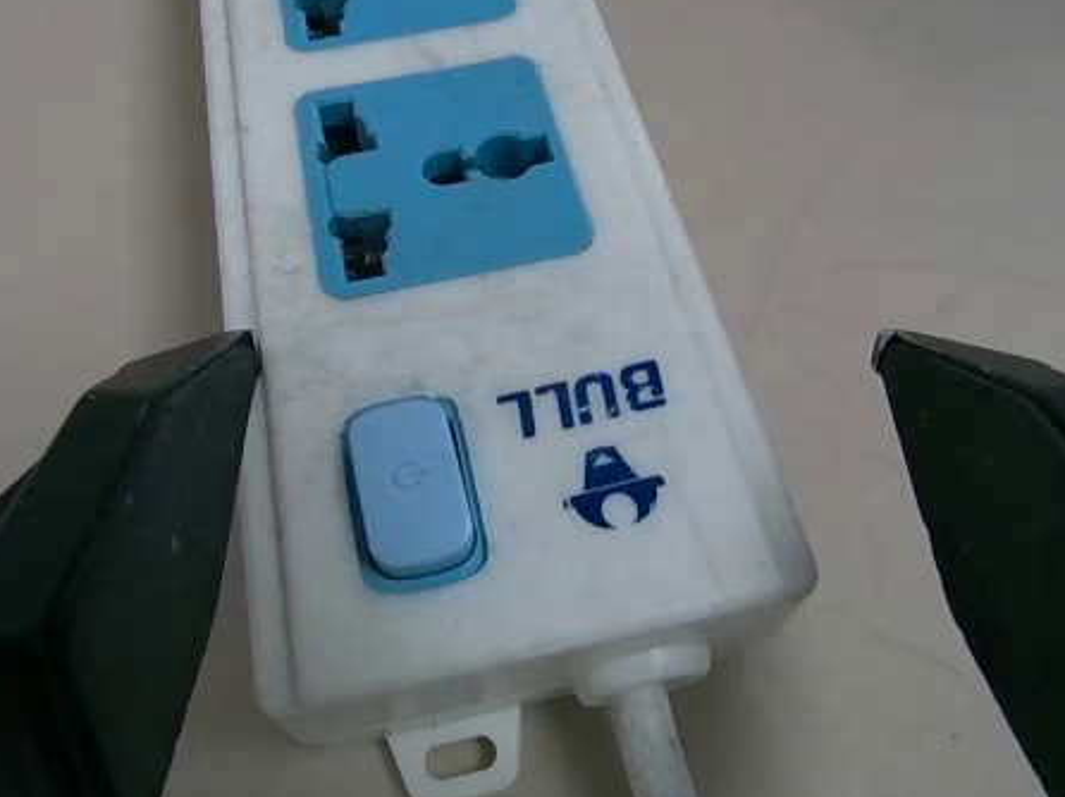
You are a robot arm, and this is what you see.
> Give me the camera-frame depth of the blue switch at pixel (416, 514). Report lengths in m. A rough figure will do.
I'd estimate 0.10 m.
